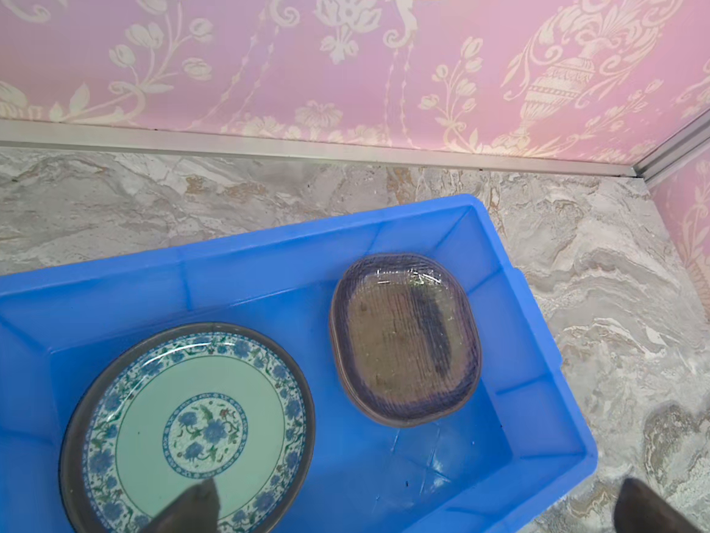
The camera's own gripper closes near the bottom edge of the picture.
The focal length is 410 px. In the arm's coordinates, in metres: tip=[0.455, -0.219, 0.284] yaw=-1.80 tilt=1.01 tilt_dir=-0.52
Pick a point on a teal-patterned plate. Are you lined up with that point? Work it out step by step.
Teal-patterned plate: pixel (195, 410)
Where the gripper would land if lowered straight down: (276, 502)
Gap right in the image ≈ -0.061 m
Gap up in the image ≈ 0.056 m
Image right, in the arm's axes = (cos(yaw), sin(yaw)) = (cos(-1.80), sin(-1.80)) = (-0.227, -0.974)
Image up, in the arm's axes = (-sin(yaw), cos(yaw)) = (0.974, -0.227)
Move = gap right × image right + gap up × image up = -0.061 × (-0.227, -0.974) + 0.056 × (0.974, -0.227) = (0.068, 0.047) m
Target = tip + move = (0.455, -0.219) + (0.068, 0.047) = (0.523, -0.172) m
Distance to move = √(0.068² + 0.047²) = 0.083 m
Lined up (within 0.02 m)? 0.083 ≥ 0.02, so no
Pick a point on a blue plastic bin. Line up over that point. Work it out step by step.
Blue plastic bin: pixel (415, 499)
Where the gripper would land if lowered straight down: (276, 502)
Gap right in the image ≈ 0.118 m
Gap up in the image ≈ 0.000 m
Image right, in the arm's axes = (cos(yaw), sin(yaw)) = (cos(-1.80), sin(-1.80)) = (-0.227, -0.974)
Image up, in the arm's axes = (-sin(yaw), cos(yaw)) = (0.974, -0.227)
Move = gap right × image right + gap up × image up = 0.118 × (-0.227, -0.974) + 0.000 × (0.974, -0.227) = (-0.027, -0.115) m
Target = tip + move = (0.455, -0.219) + (-0.027, -0.115) = (0.428, -0.334) m
Distance to move = √((-0.027)² + (-0.115)²) = 0.118 m
Already lined up (within 0.02 m)? 0.118 ≥ 0.02, so no
